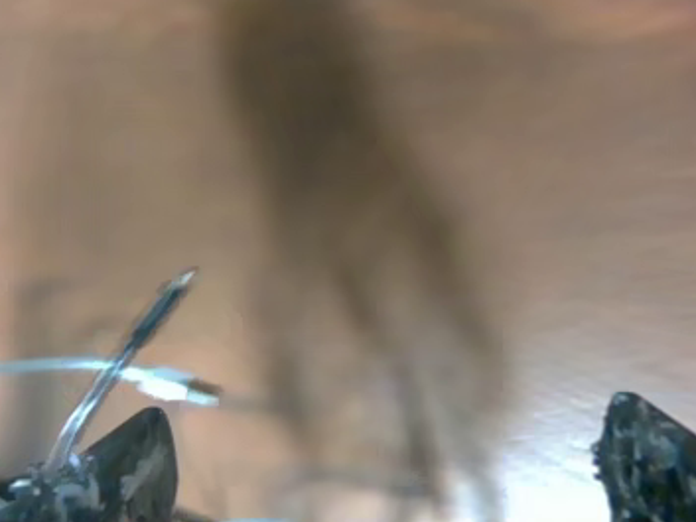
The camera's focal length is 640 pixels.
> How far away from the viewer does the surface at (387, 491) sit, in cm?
That's 25.8cm.
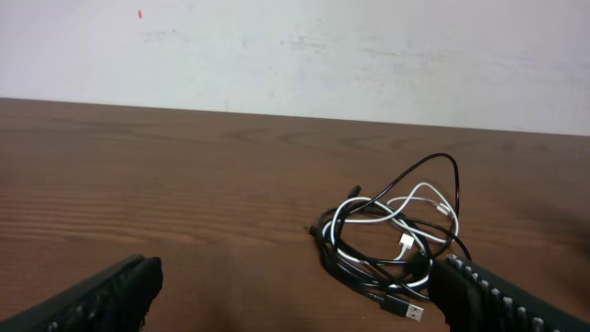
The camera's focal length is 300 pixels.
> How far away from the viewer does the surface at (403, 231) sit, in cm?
That's 35.6cm.
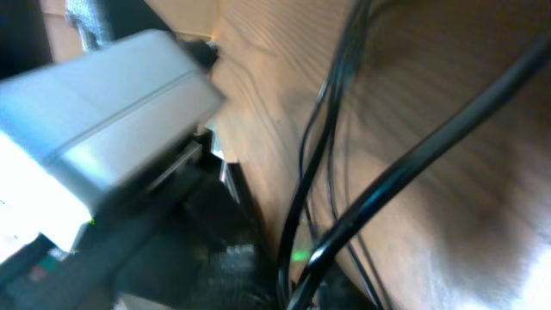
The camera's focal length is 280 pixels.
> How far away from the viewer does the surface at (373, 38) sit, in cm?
That's 17.2cm.
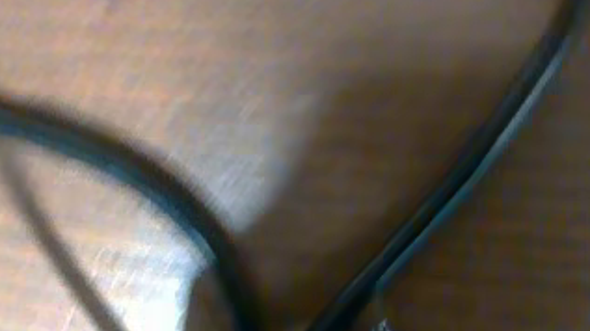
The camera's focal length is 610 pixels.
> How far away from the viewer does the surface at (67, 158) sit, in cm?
That's 10.6cm.
